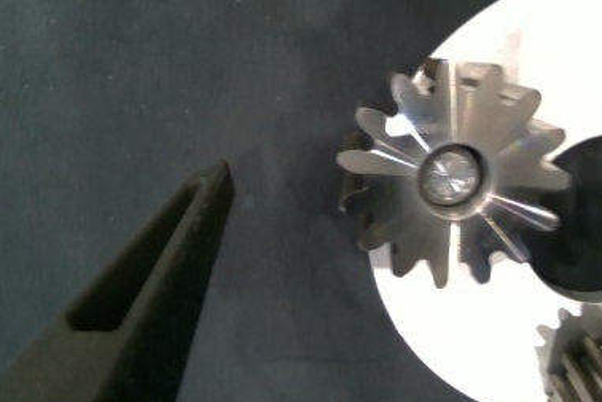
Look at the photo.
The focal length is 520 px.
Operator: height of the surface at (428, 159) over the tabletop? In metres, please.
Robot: Its height is 0.042 metres.
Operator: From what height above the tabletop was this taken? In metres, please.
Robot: It's 0.149 metres up.
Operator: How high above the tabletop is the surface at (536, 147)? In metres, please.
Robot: Its height is 0.042 metres.
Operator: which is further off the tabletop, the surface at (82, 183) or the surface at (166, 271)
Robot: It's the surface at (166, 271).
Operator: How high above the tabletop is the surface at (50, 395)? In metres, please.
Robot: Its height is 0.092 metres.
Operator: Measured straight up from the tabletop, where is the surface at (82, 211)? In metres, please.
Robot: Its height is 0.000 metres.
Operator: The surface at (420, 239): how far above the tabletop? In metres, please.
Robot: Its height is 0.042 metres.
